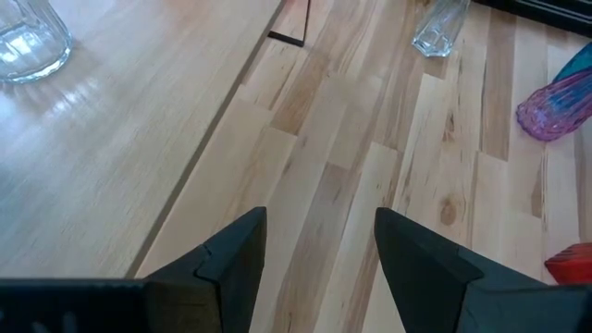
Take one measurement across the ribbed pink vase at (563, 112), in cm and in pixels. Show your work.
Actual size ≈ 6.7 cm
Opposite edges: (549, 84), (573, 130)
Apparent size = √((573 − 549)² + (130 − 84)²) = 52 px
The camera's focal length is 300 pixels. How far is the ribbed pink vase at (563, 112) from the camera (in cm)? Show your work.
Depth = focal length × actual size / apparent size = 300 × 6.7 / 52 = 38.7 cm
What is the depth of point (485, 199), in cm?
36.0
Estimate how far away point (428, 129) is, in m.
0.40
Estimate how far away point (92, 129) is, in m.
0.19
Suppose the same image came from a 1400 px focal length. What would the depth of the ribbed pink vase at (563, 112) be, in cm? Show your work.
Depth = focal length × actual size / apparent size = 1400 × 6.7 / 52 = 180.4 cm
